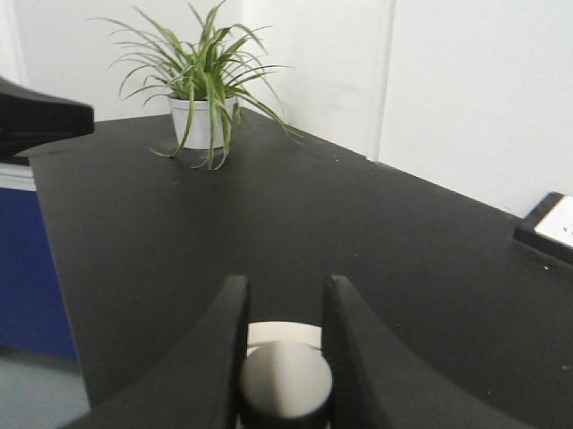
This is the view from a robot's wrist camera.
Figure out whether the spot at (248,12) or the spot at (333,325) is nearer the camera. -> The spot at (333,325).
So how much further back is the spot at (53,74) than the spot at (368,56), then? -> 25.7 centimetres.
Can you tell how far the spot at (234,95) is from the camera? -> 118.0 centimetres.
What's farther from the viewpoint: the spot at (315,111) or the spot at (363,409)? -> The spot at (315,111).
